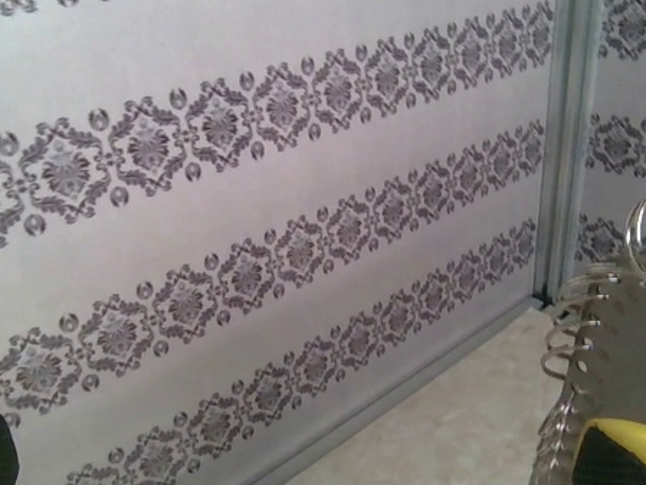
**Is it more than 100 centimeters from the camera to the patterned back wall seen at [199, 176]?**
nope

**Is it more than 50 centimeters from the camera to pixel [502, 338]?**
yep

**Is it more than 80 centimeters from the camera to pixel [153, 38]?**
nope

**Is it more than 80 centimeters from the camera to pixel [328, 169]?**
nope

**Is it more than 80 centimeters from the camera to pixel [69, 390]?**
nope

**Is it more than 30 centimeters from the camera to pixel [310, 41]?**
yep

